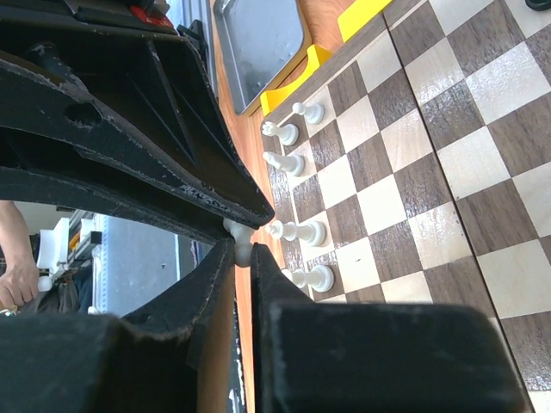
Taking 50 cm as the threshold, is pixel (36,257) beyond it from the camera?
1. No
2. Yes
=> 2
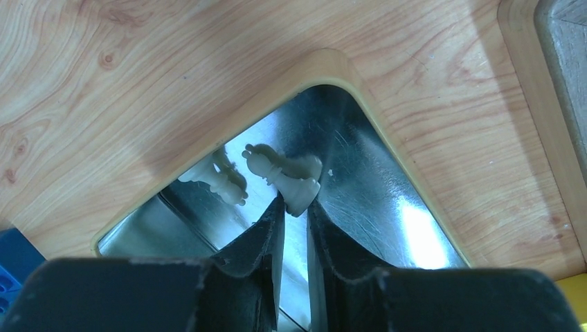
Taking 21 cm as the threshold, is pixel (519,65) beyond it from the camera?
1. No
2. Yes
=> 1
